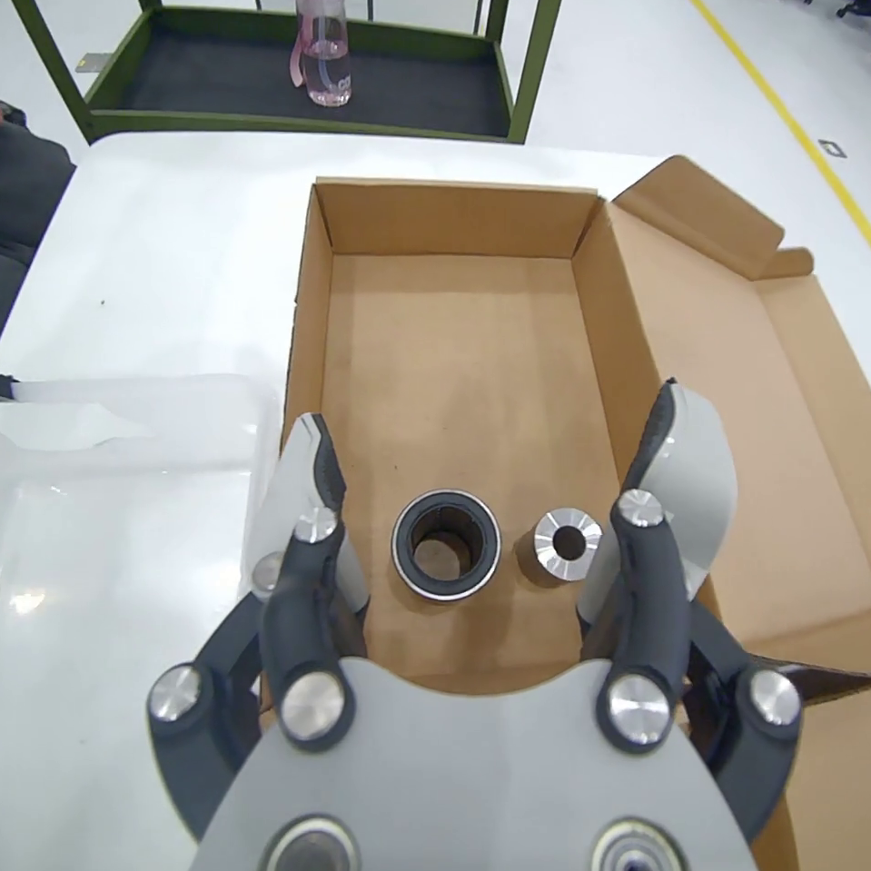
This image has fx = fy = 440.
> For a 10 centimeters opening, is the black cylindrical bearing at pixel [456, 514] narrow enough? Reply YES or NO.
YES
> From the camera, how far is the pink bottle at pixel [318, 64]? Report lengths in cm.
Maybe 68.5 centimeters.
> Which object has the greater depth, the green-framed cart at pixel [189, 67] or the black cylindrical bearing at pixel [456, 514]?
The green-framed cart is farther.
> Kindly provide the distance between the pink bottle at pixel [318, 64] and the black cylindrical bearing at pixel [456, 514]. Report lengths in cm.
Best guess: 81.8 centimeters.
